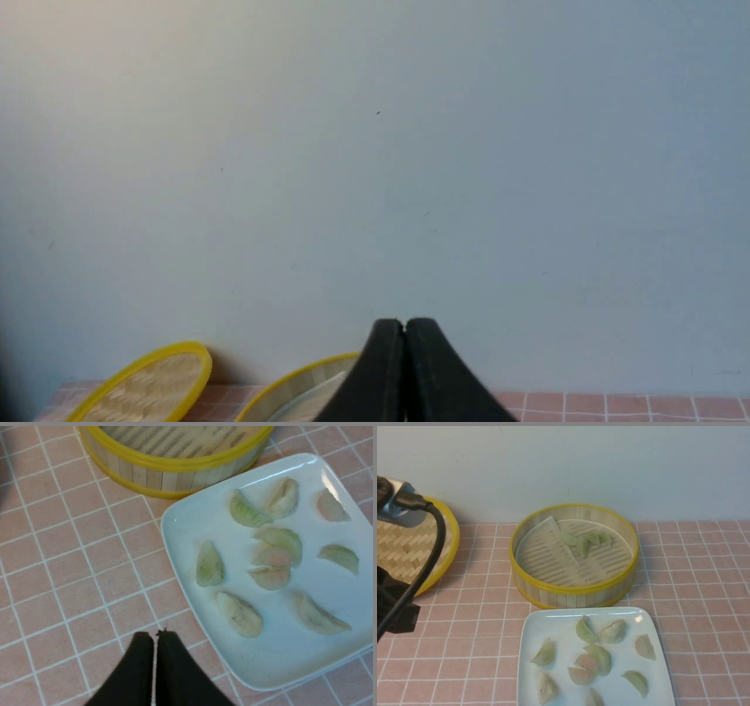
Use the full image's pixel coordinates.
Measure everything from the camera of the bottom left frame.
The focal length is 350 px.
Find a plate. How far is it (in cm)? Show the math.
Position in the image: (285, 655)
Endpoints: (242, 474), (332, 669)
Apparent span = sqrt((332 - 242)^2 + (669 - 474)^2) = 215 px
Actual span: about 24.1 cm
Distance = focal length * actual span / apparent span = 350 * 24.1 / 215 = 39.2 cm
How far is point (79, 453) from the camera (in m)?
0.464
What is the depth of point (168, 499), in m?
0.446
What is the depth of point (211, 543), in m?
0.406
